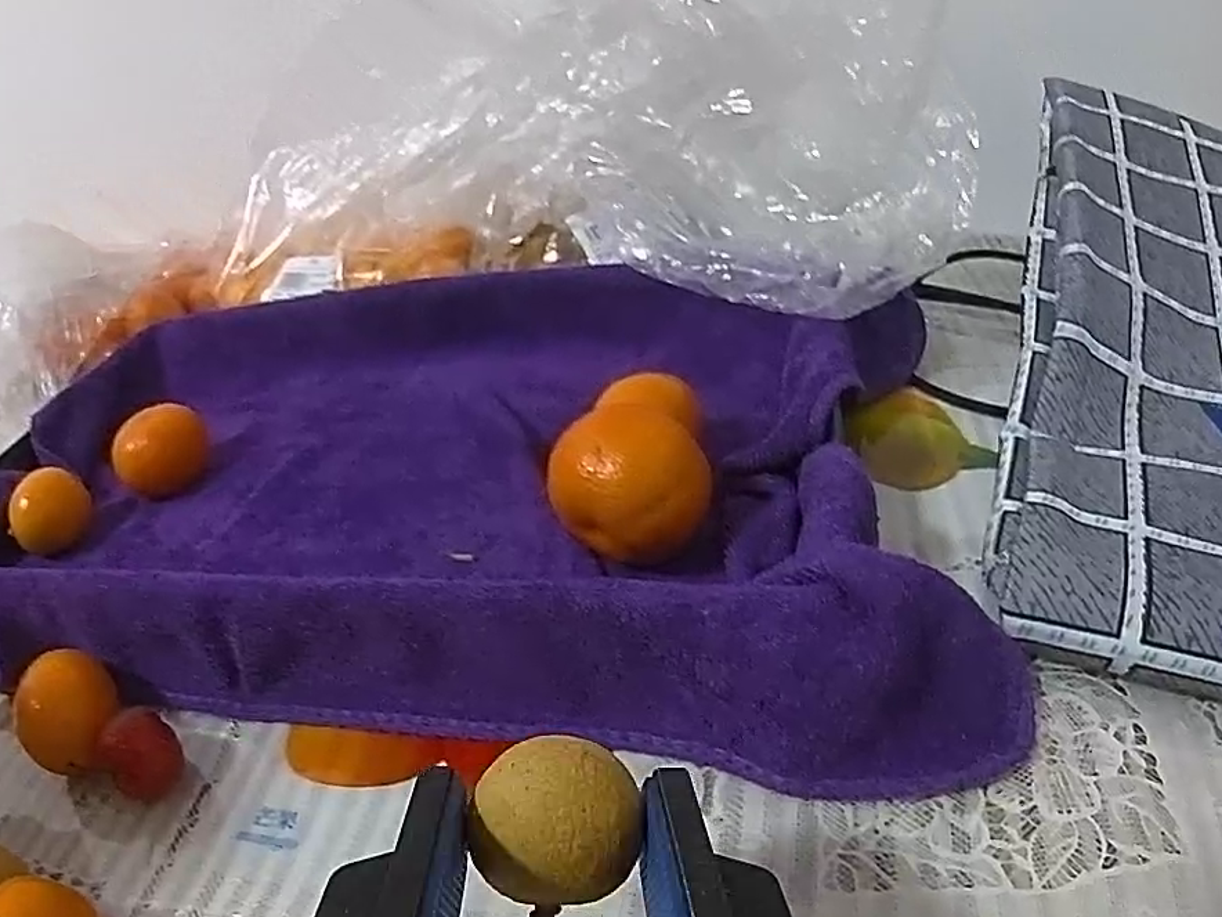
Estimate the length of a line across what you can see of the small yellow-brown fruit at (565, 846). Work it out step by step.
Real size: about 2.5 cm
Endpoints: (521, 743), (590, 903)
Size in the image = sqrt((590 - 521)^2 + (903 - 743)^2) = 174 px
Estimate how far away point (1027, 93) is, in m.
0.388
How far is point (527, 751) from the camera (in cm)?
11.9
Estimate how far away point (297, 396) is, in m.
0.368
